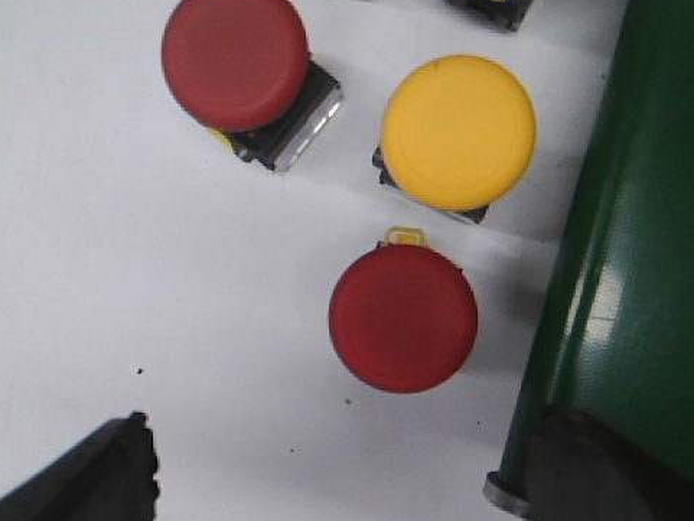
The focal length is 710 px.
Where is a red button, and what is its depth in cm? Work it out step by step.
Position in the image: (403, 315)
Edge pixels: (350, 265), (456, 371)
Span in the image = sqrt((456 - 350)**2 + (371 - 265)**2) = 150 px
Physical span ~ 3.8 cm
Depth = focal length * physical span / span in the image = 710 * 3.8 / 150 = 18.0 cm
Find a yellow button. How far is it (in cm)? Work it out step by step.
Position in the image: (456, 132)
Edge pixels: (425, 205), (492, 61)
Span in the image = sqrt((492 - 425)**2 + (205 - 61)**2) = 159 px
Physical span ~ 3.9 cm
Depth = focal length * physical span / span in the image = 710 * 3.9 / 159 = 17.4 cm
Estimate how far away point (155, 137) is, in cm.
26.3
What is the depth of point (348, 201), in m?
0.257
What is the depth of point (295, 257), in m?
0.259
